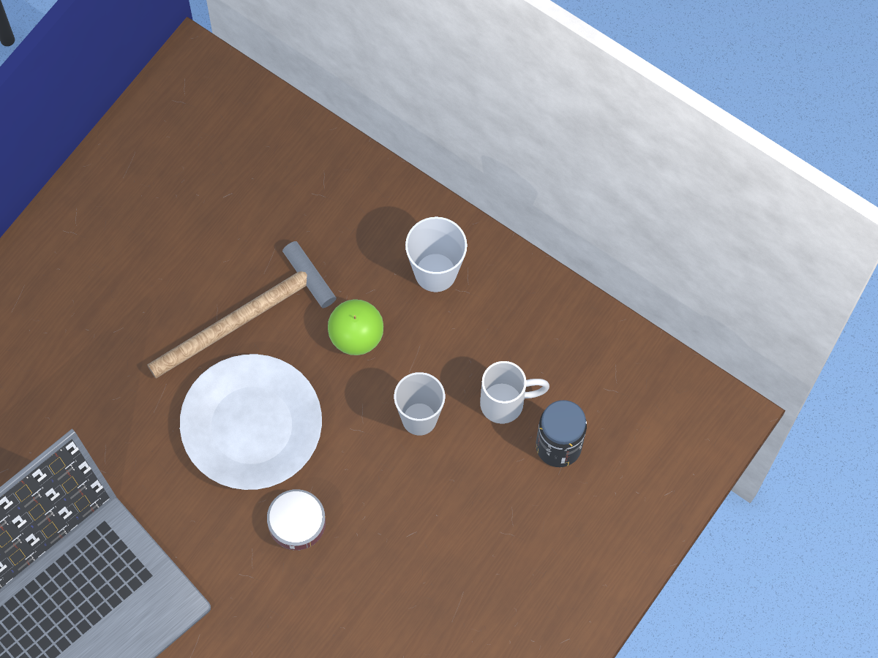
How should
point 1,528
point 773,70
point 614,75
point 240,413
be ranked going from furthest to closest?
point 773,70, point 240,413, point 1,528, point 614,75

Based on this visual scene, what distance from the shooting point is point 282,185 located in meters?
3.52

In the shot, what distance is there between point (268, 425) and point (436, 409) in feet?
0.83

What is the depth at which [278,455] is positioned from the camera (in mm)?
3365

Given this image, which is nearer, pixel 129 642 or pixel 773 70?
pixel 129 642

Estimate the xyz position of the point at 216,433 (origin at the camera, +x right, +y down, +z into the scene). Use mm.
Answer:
(-332, 156, 3376)

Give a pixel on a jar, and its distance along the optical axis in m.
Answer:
(561,433), 3.252 m

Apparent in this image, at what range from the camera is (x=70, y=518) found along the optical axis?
3.29m

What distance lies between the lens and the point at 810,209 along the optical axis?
2.96 m

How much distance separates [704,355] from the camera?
3621 millimetres

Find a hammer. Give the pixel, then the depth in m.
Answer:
(251,310), 3.421 m

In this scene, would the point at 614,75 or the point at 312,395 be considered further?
the point at 312,395

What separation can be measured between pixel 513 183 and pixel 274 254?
1.274 ft

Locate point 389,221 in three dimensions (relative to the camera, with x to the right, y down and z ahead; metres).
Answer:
(-0.076, -0.167, 3.499)

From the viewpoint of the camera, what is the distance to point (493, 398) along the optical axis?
3.30 metres

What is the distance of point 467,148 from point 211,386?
54.9 centimetres

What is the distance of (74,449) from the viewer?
3.19m

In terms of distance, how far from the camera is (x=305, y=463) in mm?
3341

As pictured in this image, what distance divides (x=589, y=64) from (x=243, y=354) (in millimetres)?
739
